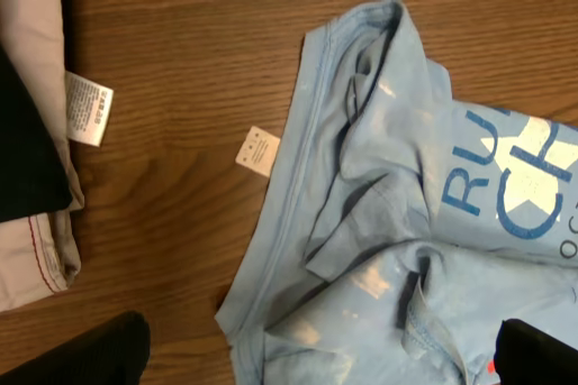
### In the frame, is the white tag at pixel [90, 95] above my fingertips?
Yes.

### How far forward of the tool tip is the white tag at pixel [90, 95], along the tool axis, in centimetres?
15.2 cm.

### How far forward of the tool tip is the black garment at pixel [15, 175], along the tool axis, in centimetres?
7.4 cm.

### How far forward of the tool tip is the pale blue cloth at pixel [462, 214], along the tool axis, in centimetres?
16.0 cm.

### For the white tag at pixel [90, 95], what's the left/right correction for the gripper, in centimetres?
Left by 14.0 cm.

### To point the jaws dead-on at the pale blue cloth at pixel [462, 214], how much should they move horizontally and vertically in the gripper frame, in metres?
Right by 0.099 m; down by 0.050 m.

